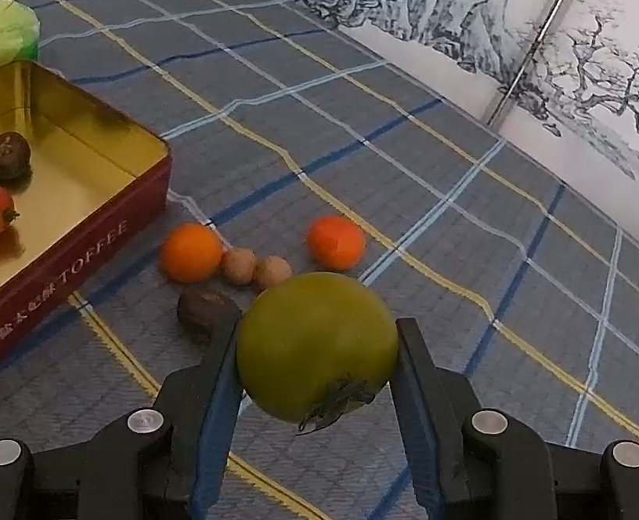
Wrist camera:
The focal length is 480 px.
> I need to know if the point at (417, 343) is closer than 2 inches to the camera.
No.
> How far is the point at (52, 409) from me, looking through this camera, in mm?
It's about 215 millimetres away.
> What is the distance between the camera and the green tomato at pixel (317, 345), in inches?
Close to 4.0 inches.
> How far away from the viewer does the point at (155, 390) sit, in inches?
Somewhere near 9.7 inches.
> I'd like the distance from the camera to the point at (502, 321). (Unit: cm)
The point at (502, 321) sits about 37.1 centimetres away.
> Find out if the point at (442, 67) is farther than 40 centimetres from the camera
Yes.
